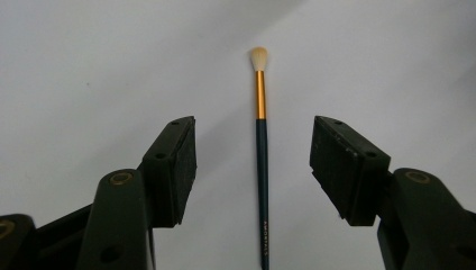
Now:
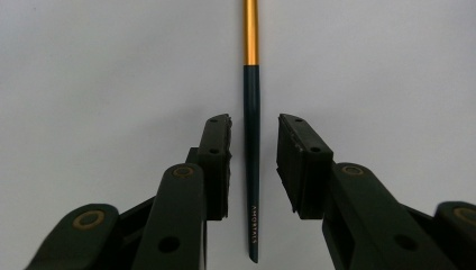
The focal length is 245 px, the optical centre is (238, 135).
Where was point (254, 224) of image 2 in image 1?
[265, 236]
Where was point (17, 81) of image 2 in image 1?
[106, 126]
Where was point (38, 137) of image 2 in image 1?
[111, 165]
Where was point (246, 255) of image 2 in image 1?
[258, 268]
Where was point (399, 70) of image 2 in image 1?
[359, 123]
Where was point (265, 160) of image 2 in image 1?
[272, 185]
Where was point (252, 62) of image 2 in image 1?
[261, 116]
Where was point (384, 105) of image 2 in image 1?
hidden
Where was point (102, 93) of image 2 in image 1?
hidden
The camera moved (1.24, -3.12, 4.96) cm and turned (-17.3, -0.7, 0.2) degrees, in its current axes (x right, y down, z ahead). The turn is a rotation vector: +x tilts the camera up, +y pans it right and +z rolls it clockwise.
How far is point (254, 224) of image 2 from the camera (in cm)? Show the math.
Match in image 1: (265, 236)
Lens distortion: small
Without the rotation = (265, 236) rotated by (17.3, 0.7, -0.2) degrees = (266, 157)
Shift in y = 157 - 224 = -67 px
Pixels from centre = 157 - 135 = 22 px
Depth = (focal length * move down - pixels from centre * move ahead) / shift = (245 * (-3.12) - 22 * 4.96) / (-67) = (-764.4 - 109.12) / (-67) = -873.52 / (-67) = 13.0 cm
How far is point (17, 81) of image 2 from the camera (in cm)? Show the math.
Match in image 1: (106, 126)
Lens distortion: small
Without the rotation = (106, 126) rotated by (17.3, 0.7, -0.2) degrees = (102, 50)
Shift in x = 102 - 17 = 85 px
Pixels from centre = 102 - 238 = -136 px
Depth = (focal length * move right - pixels from centre * move ahead) / shift = (245 * 1.24 - (-136) * 4.96) / 85 = (303.8 - (-674.56)) / 85 = 978.36 / 85 = 11.5 cm
